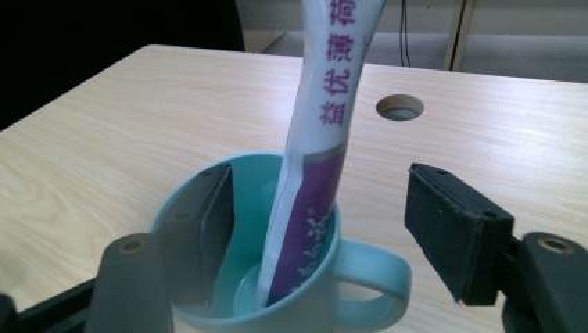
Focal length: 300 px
Operator: What's the distance from my viewpoint to the spot at pixel (347, 294)? In cm, please.
Robot: 20.3 cm
Operator: What's the distance from my viewpoint to the mug at pixel (326, 307)? In cm, please.
Robot: 13.4 cm
Operator: What's the distance from my viewpoint to the spot at pixel (107, 228)? In cm, please.
Robot: 28.6 cm
Operator: What's the distance from my viewpoint to the spot at pixel (240, 107)? In cm, please.
Robot: 39.3 cm
Operator: What's the distance from my viewpoint to the spot at pixel (61, 149)? In cm, please.
Robot: 40.7 cm
Operator: What's the distance from my viewpoint to the spot at pixel (226, 53)? In cm, please.
Robot: 52.4 cm
Operator: Distance of the spot at pixel (573, 27) from the lens? In cm, please.
Robot: 108.2 cm
